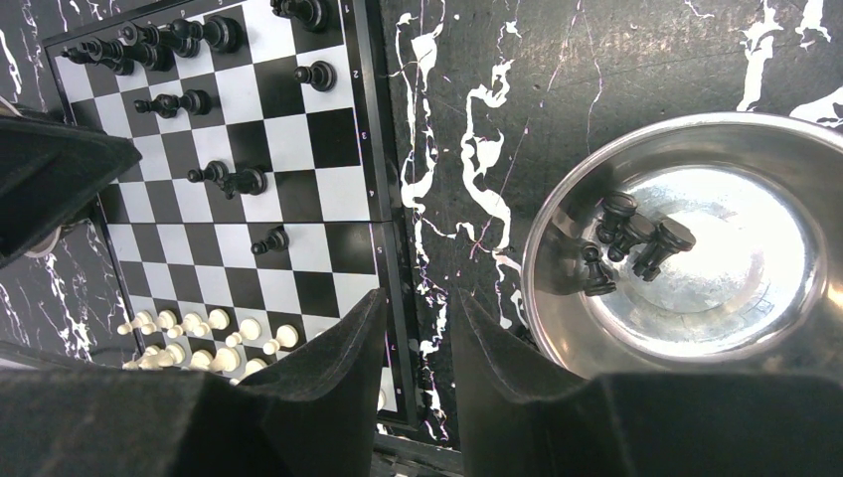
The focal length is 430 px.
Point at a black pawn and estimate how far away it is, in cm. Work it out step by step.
Location: (674, 240)
Endpoints: (636, 275), (684, 227)
Size in pixels = √((684 - 636)² + (275 - 227)²) = 68 px
True size ≈ 3.1 cm
Distance from the camera = focal length × true size / size in pixels = 430 × 3.1 / 68 = 19.6 cm
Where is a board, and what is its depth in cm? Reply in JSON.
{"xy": [299, 133], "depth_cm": 25.0}
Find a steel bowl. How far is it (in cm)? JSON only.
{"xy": [736, 173], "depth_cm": 18.3}
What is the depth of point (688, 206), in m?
0.194
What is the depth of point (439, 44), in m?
0.220
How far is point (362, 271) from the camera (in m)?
0.261
